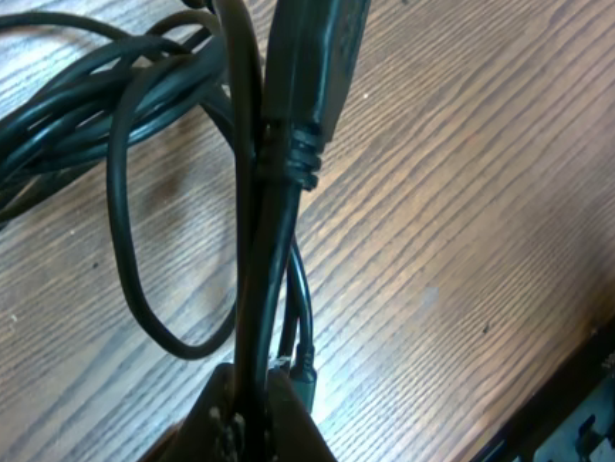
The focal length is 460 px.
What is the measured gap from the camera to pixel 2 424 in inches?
7.22

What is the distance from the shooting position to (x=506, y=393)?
1.013 ft

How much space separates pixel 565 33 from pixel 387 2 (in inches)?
5.10

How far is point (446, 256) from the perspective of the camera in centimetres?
27.6

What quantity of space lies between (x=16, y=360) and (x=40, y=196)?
0.233ft

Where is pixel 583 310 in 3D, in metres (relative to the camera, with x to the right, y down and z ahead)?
(0.185, 0.054, 0.331)

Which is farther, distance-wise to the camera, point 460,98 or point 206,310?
point 460,98

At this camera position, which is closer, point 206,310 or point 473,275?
point 206,310

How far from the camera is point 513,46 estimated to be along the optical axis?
281 mm

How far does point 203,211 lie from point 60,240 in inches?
2.50

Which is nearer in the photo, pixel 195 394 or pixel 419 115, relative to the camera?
pixel 195 394

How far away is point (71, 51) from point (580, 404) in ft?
1.105

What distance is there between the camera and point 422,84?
25.7cm

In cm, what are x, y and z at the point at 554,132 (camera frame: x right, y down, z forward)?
(15.3, -6.1, 30.3)

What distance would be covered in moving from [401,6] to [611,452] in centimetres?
29.1

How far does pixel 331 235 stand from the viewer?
24.2cm

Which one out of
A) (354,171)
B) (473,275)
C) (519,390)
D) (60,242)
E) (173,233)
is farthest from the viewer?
(519,390)

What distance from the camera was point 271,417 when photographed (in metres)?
0.070

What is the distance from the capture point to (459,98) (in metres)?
0.268

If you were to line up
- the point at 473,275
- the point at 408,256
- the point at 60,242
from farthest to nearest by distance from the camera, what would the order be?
the point at 473,275, the point at 408,256, the point at 60,242

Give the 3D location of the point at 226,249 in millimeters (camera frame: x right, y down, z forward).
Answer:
(-39, 9, 218)

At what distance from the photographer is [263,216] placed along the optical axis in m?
0.077

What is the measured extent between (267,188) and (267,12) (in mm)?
171
